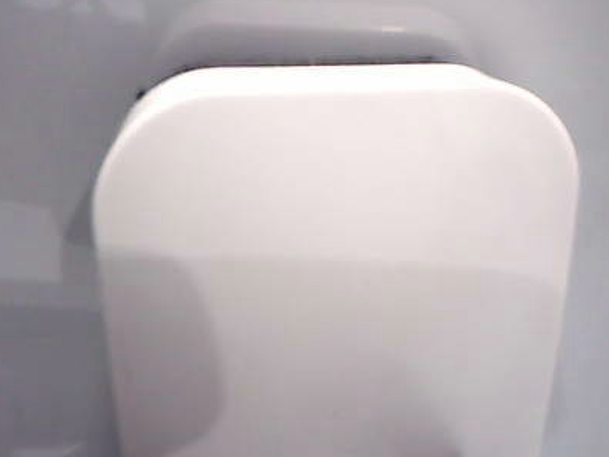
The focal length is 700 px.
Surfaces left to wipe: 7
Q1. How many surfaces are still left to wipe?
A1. 7 surfaces

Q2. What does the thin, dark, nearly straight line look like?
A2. a narrow gap or shadow

Q3. Under 2 in from the camera, the point near (335, 318)? Write 1 for yes and 0 for no.
A3. 0

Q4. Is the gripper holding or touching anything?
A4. No gripper can be seen in the photo, so it isn't possible to tell.

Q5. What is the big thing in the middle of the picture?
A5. a smooth white panel or lid

